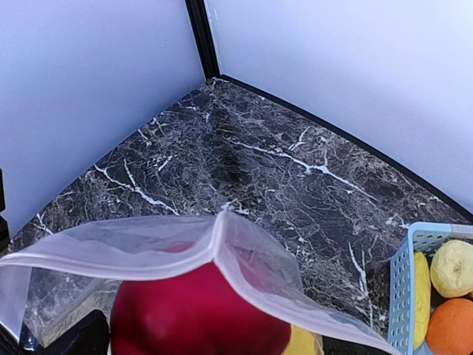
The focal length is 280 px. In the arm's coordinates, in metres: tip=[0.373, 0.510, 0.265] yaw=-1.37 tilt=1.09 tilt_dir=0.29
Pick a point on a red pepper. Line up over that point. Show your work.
Red pepper: at (180, 326)
Spot straight below the gripper: (216, 329)
Error right in the image ≈ -0.008 m
Error up in the image ≈ -0.003 m
Image right, in the arm's axes = (cos(yaw), sin(yaw)) = (cos(-1.37), sin(-1.37)) = (0.199, -0.980)
Image up, in the arm's axes = (-sin(yaw), cos(yaw)) = (0.980, 0.199)
Move = error right × image right + error up × image up = -0.008 × (0.199, -0.980) + (-0.003) × (0.980, 0.199) = (-0.005, 0.007) m
New position = tip + move = (0.373, 0.510) + (-0.005, 0.007) = (0.368, 0.517) m
Distance to move = √((-0.005)² + 0.007²) = 0.009 m
Lined up before moving (within 0.02 m)? 0.009 < 0.02, so yes
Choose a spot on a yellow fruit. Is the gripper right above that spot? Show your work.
Yellow fruit: at (421, 274)
Spot straight below the gripper: (216, 329)
Error right in the image ≈ 0.213 m
Error up in the image ≈ 0.056 m
Image right, in the arm's axes = (cos(yaw), sin(yaw)) = (cos(-1.37), sin(-1.37)) = (0.199, -0.980)
Image up, in the arm's axes = (-sin(yaw), cos(yaw)) = (0.980, 0.199)
Move = error right × image right + error up × image up = 0.213 × (0.199, -0.980) + 0.056 × (0.980, 0.199) = (0.097, -0.198) m
New position = tip + move = (0.373, 0.510) + (0.097, -0.198) = (0.470, 0.312) m
Distance to move = √(0.097² + (-0.198)²) = 0.220 m
Lined up (within 0.02 m)? 0.220 ≥ 0.02, so no
